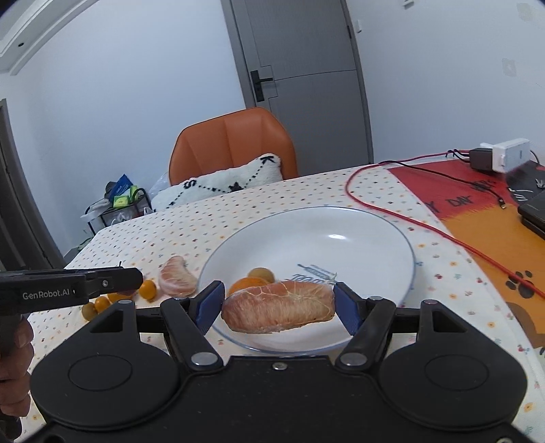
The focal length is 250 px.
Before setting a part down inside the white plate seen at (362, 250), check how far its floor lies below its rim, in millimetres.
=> 34
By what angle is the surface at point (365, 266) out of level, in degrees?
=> 18
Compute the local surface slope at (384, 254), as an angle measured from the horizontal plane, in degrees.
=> 39
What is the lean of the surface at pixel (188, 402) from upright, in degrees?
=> 68
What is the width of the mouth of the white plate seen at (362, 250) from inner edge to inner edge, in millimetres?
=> 195
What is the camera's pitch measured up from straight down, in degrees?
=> 63
